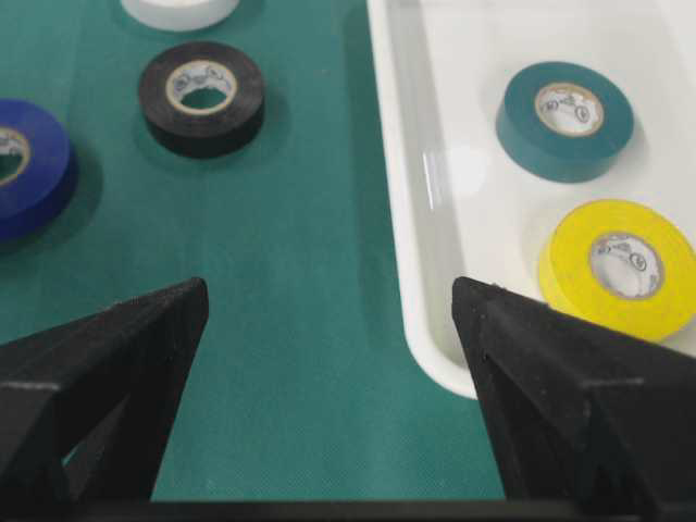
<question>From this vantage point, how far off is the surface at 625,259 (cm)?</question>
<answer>34.8 centimetres</answer>
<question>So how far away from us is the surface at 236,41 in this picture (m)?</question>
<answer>0.411 metres</answer>
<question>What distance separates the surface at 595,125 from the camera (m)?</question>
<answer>0.375 metres</answer>
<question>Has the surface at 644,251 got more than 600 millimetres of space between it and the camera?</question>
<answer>nope</answer>
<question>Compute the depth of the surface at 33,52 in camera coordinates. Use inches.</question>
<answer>15.5 inches</answer>
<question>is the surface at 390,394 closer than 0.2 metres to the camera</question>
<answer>nope</answer>
